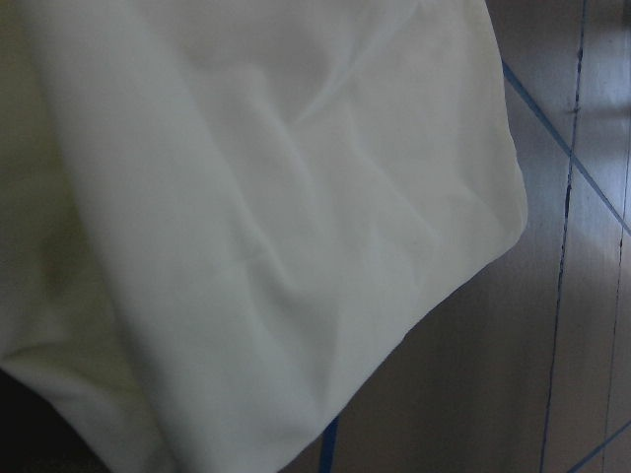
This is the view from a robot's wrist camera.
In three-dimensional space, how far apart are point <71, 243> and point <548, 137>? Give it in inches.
18.8 inches.
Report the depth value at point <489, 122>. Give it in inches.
14.3 inches.
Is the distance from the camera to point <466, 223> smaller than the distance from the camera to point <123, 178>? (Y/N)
N.
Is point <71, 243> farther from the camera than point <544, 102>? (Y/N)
N.
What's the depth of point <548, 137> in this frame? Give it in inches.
18.9 inches.
